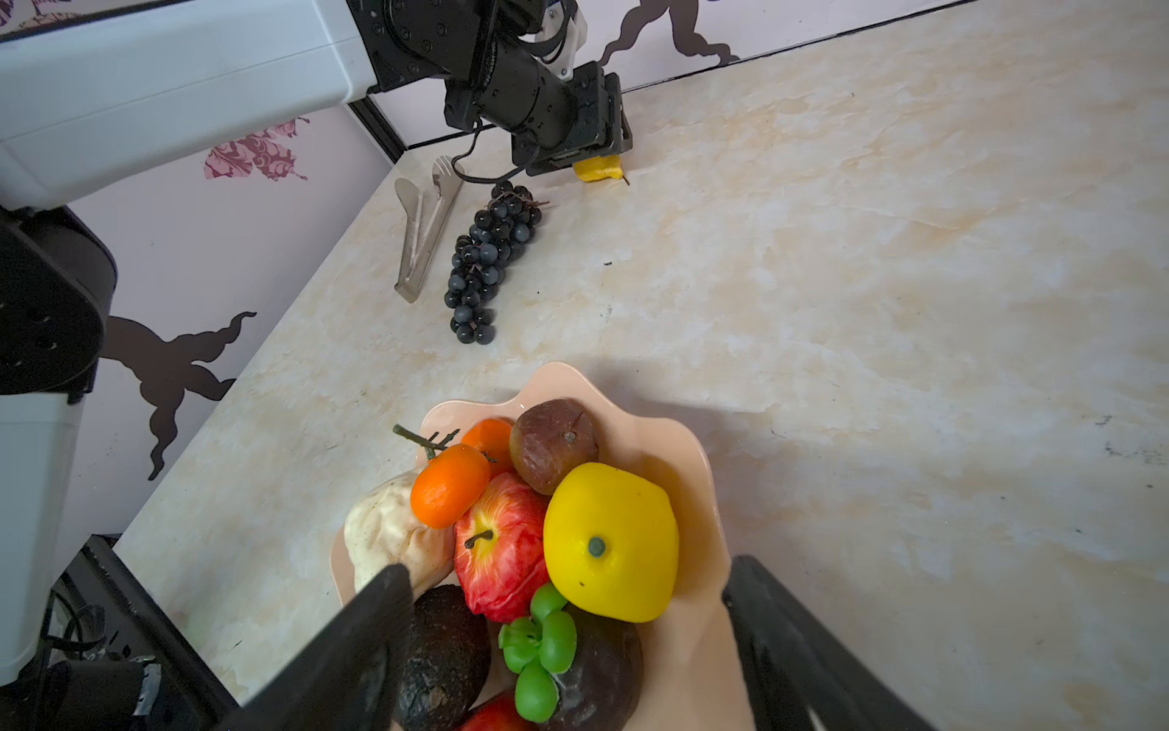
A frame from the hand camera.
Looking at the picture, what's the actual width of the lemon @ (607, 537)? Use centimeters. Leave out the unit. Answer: 5.8
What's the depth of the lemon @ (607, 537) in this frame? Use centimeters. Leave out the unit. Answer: 16.3
